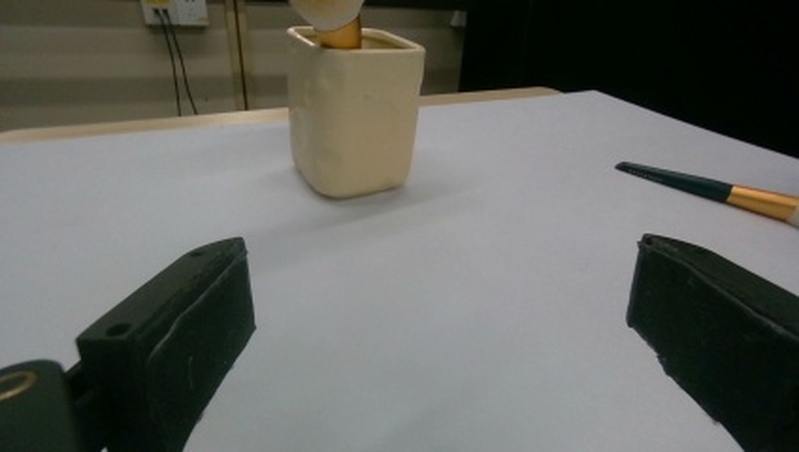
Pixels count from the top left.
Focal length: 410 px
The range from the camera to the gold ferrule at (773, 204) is thirty-five centimetres.
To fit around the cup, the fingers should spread nine centimetres.
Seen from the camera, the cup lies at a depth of twenty-six centimetres.
